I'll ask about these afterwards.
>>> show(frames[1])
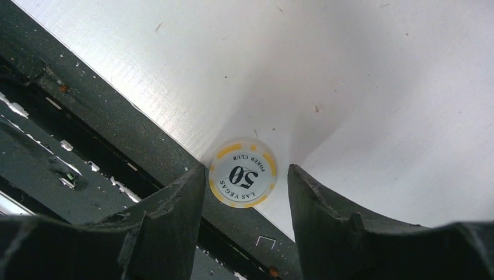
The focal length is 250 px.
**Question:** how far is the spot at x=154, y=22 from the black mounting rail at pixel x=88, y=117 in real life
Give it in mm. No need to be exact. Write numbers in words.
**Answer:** Seventy-three millimetres.

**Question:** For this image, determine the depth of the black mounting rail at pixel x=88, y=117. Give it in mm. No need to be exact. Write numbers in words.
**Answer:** One hundred fifty-four millimetres.

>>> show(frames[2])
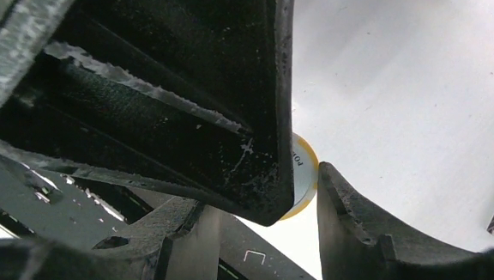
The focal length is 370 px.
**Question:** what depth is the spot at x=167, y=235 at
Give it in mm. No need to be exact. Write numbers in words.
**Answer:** Seventy-nine millimetres.

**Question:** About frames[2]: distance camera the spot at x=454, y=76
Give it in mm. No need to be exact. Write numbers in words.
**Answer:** Two hundred six millimetres.

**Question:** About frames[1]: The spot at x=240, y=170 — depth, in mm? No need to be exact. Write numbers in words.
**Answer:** One hundred forty-seven millimetres.

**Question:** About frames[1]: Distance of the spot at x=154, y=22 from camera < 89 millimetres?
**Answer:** No.

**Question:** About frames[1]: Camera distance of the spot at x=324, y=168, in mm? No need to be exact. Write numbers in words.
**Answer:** One hundred fifty-three millimetres.

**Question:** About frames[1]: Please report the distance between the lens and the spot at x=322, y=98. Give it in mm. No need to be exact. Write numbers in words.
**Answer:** One hundred forty-two millimetres.

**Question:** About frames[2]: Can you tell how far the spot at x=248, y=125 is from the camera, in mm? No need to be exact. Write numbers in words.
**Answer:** Eighty-nine millimetres.

